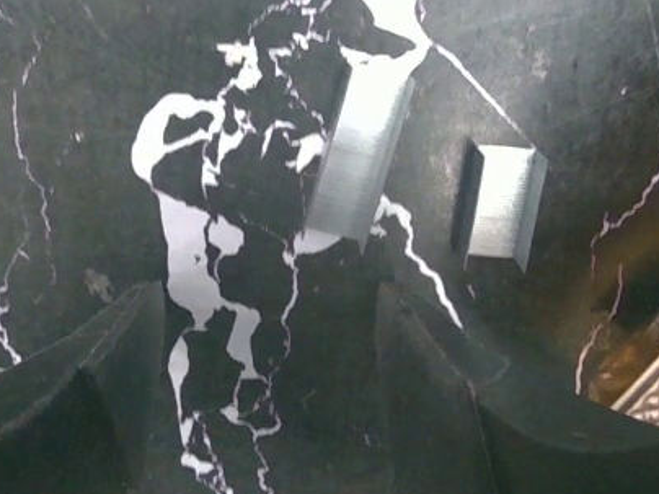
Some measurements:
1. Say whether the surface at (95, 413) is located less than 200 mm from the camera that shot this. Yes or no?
yes
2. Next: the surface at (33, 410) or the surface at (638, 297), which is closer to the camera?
the surface at (33, 410)
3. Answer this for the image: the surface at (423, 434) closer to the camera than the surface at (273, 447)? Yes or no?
yes
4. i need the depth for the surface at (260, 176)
143 mm
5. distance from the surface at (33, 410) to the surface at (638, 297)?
127 mm
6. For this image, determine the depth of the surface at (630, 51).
137 mm
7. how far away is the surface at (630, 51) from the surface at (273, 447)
115 mm
